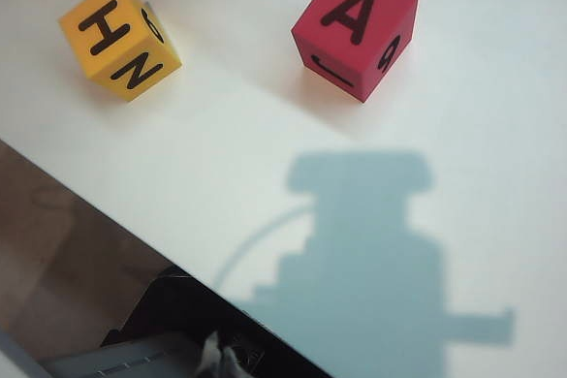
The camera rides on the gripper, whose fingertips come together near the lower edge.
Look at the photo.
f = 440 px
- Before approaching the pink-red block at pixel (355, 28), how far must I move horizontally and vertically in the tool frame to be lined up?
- right 5.6 cm, up 3.1 cm
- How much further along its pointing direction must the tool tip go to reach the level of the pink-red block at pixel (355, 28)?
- approx. 19.5 cm
